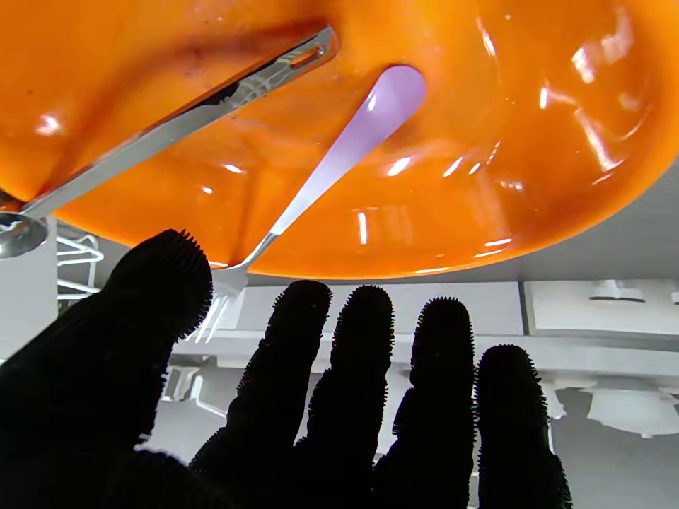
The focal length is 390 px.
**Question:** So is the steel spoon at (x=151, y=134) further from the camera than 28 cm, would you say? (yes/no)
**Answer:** no

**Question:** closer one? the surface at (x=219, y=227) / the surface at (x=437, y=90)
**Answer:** the surface at (x=437, y=90)

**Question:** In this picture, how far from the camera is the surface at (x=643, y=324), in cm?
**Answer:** 36.4 cm

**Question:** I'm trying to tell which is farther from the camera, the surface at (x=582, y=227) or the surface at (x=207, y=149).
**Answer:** the surface at (x=207, y=149)

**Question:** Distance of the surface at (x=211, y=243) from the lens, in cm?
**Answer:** 17.4 cm

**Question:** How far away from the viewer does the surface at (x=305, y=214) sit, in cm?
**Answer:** 18.2 cm

